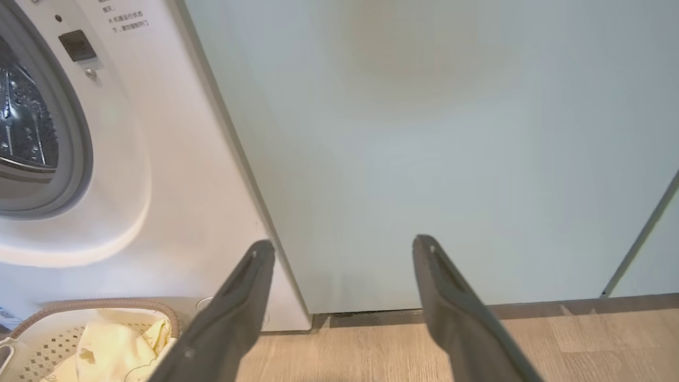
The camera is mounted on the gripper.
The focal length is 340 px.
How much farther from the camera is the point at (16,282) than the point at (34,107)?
14.7 cm.
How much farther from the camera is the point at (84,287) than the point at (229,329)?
40.9 cm.
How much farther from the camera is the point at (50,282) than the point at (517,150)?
17.4 cm.
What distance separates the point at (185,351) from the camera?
6.3 cm.
